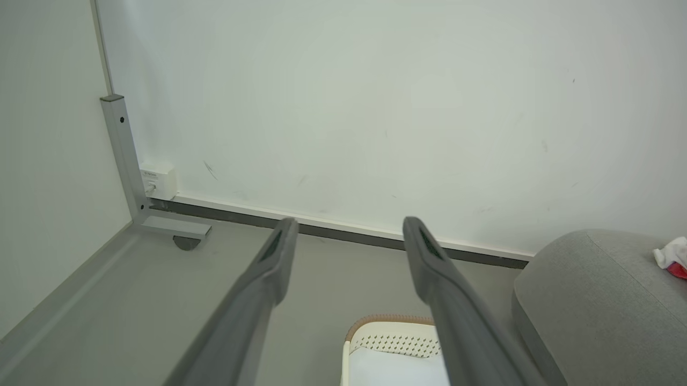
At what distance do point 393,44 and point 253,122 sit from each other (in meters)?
0.39

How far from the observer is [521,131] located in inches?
26.22

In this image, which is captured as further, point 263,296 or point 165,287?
point 165,287

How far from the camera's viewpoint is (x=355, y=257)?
817mm

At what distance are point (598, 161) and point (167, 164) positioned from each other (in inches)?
47.91

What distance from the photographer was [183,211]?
80.0cm

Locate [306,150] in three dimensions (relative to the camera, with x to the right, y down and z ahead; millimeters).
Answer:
(-101, -148, 709)

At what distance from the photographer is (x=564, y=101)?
2.043 feet

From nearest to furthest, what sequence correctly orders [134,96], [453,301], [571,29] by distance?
[453,301] → [571,29] → [134,96]

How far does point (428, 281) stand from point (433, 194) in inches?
28.88

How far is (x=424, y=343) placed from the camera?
0.52 meters

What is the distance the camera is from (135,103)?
65.1cm

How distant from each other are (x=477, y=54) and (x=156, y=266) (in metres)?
0.92

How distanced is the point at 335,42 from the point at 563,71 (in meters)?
0.53

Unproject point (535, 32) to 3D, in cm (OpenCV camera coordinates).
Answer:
(41.9, -37.9, 55.0)

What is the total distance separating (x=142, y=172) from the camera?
0.70 m

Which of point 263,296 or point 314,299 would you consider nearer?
point 263,296

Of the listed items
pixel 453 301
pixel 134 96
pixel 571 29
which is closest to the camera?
pixel 453 301

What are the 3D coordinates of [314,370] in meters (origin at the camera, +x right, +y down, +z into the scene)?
(-0.060, 0.334, 0.520)

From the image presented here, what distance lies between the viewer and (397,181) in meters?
0.75

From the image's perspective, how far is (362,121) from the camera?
2.184 feet

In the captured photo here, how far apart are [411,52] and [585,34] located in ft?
1.27

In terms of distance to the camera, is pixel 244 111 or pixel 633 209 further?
pixel 633 209
